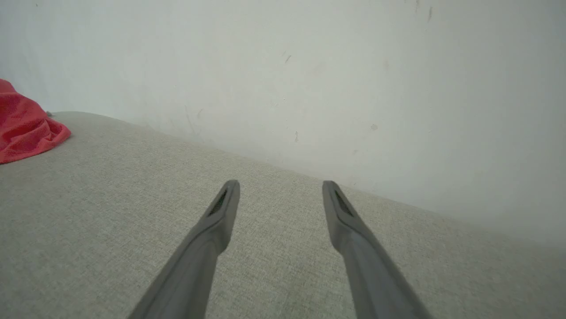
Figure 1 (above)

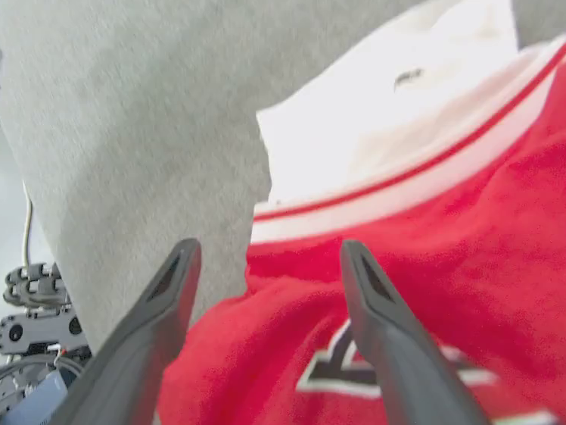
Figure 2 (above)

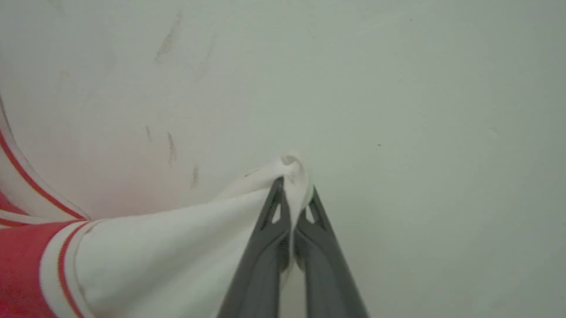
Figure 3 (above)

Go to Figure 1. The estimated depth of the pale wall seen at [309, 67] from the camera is 0.336 metres.
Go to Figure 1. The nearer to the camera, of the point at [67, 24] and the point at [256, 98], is the point at [256, 98].
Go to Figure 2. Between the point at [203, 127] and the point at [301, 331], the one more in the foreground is the point at [301, 331].
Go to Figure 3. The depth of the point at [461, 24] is 0.108 metres.
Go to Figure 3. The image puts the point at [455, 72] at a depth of 0.116 metres.
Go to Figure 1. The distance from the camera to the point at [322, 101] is 0.352 metres.
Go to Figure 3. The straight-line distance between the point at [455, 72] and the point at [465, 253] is 0.100 metres.
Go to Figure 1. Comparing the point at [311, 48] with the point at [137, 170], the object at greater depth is the point at [311, 48].
